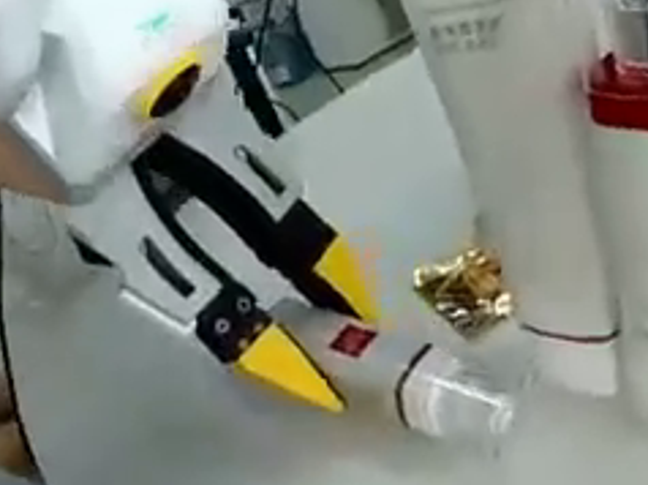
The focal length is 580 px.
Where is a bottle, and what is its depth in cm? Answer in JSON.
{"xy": [409, 380], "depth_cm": 20.8}
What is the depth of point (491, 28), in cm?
14.0
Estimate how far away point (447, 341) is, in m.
0.268
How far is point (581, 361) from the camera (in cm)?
20.4
